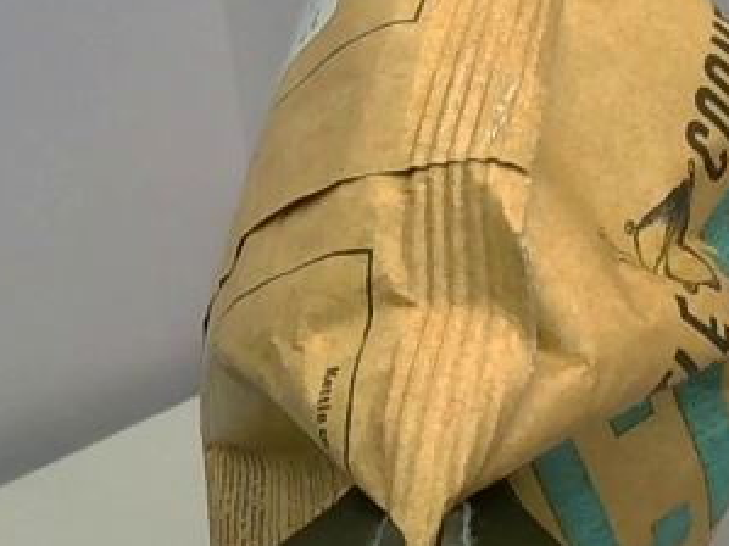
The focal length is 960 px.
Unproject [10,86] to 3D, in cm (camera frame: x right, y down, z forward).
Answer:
(-28.6, -15.1, 83.0)

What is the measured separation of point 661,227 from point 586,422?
34 millimetres

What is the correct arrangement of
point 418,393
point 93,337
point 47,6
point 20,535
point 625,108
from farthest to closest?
point 93,337 > point 20,535 > point 47,6 > point 625,108 > point 418,393

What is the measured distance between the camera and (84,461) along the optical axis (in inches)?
37.48

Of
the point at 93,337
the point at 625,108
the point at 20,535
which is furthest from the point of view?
the point at 93,337

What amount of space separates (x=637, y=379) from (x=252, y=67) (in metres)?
0.826

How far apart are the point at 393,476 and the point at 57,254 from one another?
859mm

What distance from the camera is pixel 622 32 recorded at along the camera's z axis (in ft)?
0.449

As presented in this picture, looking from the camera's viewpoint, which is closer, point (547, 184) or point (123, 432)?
point (547, 184)

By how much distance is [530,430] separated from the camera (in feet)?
0.365

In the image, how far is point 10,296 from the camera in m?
0.906

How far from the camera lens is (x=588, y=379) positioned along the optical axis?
0.115 meters

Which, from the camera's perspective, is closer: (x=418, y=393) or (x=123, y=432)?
(x=418, y=393)

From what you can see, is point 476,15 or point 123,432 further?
point 123,432

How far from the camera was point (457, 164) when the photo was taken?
0.381ft

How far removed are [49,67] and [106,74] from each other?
4.8cm

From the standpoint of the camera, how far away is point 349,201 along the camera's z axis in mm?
119

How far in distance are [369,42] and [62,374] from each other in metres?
0.902

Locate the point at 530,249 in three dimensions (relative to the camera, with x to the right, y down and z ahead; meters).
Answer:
(0.021, -0.003, 0.117)

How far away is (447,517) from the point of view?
10.1cm

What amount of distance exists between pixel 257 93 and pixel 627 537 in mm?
819

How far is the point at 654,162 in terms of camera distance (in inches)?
5.31

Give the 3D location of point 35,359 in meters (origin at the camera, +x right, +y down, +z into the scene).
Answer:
(-0.310, 0.084, 0.947)
